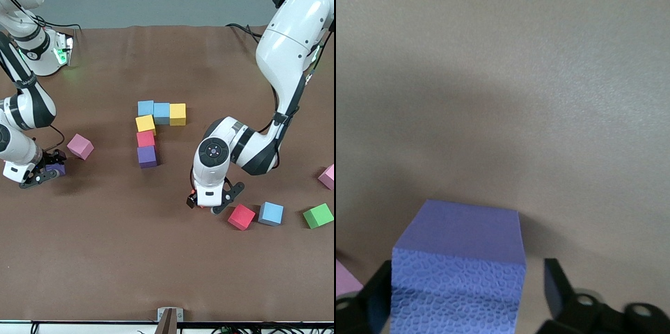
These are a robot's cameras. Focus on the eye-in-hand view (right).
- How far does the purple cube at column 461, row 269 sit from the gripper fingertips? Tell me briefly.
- Measured from the fingertips, the purple cube at column 461, row 269 is 4.4 centimeters away.
